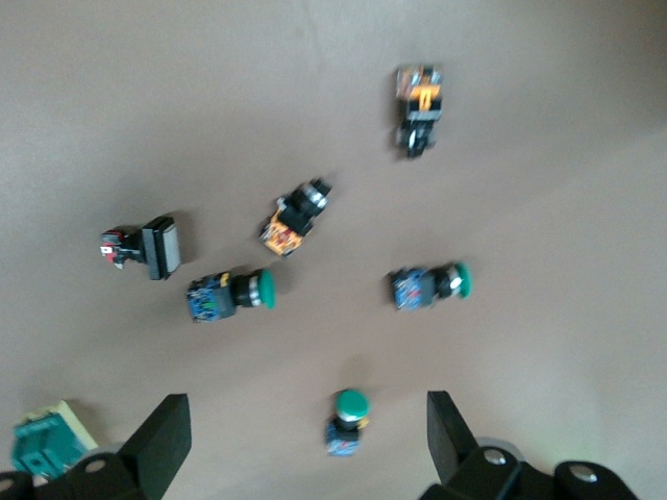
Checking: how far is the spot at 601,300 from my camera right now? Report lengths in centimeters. It's about 48.8 centimeters away.
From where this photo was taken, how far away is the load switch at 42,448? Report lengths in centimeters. I'd estimate 39.2 centimeters.
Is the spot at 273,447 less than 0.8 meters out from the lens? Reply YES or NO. YES.
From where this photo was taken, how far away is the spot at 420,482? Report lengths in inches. About 22.2 inches.
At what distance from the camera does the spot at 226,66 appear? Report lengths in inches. The depth is 13.0 inches.
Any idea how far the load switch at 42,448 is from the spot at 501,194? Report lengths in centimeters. roughly 52.4 centimeters
